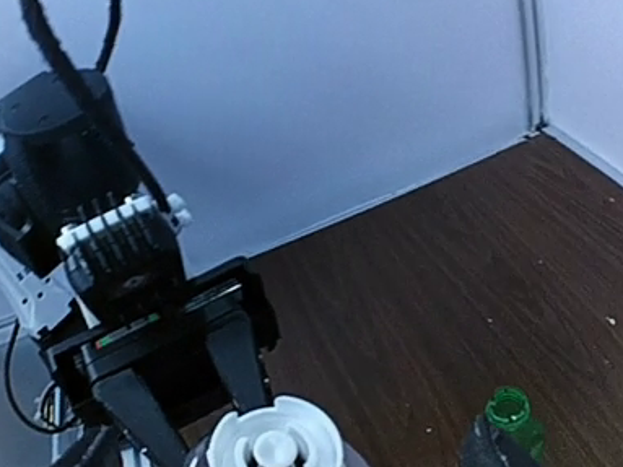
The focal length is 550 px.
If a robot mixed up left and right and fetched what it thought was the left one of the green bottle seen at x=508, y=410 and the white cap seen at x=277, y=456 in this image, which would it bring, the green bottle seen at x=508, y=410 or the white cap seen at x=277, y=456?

The green bottle.

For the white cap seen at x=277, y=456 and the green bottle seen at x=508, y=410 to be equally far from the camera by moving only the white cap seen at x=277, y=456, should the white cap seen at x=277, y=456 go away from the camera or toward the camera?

Away from the camera.

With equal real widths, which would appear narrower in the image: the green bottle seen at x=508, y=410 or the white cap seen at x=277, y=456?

The green bottle.

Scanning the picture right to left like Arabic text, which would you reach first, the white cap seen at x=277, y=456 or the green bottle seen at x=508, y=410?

The green bottle.

